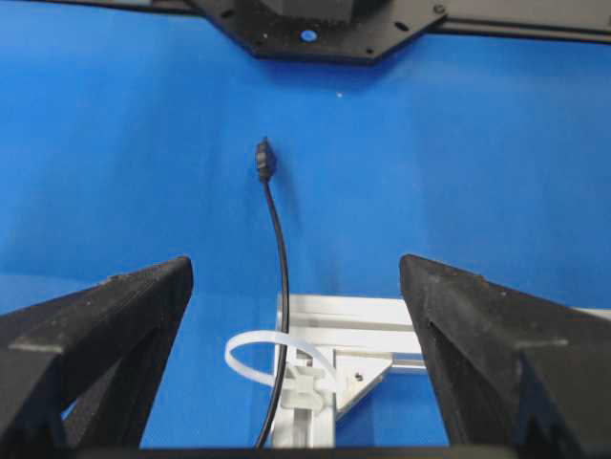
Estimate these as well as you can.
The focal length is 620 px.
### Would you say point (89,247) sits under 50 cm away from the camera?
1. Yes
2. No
1

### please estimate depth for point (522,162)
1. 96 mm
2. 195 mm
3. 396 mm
3

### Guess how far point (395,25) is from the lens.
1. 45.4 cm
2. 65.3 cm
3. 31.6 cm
1

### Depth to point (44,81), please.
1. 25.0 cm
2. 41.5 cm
2

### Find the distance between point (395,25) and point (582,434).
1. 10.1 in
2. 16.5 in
2

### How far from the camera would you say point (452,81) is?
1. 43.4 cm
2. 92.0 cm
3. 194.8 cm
1

